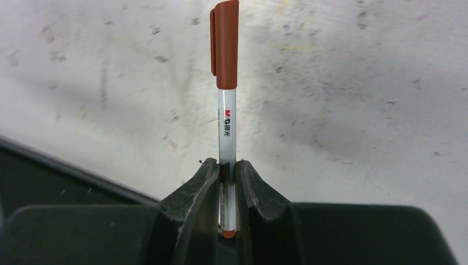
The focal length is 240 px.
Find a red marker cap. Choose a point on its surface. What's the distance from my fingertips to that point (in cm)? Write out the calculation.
Where the fingertips would meet: at (227, 161), depth ≈ 14.9 cm
Red marker cap: at (224, 12), depth ≈ 11.2 cm
Forward = object depth - fingertip depth = 11.2 - 14.9 = -3.7 cm
Right of the fingertips ≈ 0.0 cm
Down from the fingertips ≈ -7.5 cm
Distance = sqrt(forward^2 + right^2 + down^2) = sqrt((-3.7)^2 + 0.0^2 + (-7.5)^2) = 8.4 cm
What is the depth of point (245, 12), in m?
0.178
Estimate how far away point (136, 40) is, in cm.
20.7
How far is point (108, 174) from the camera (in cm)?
27.7
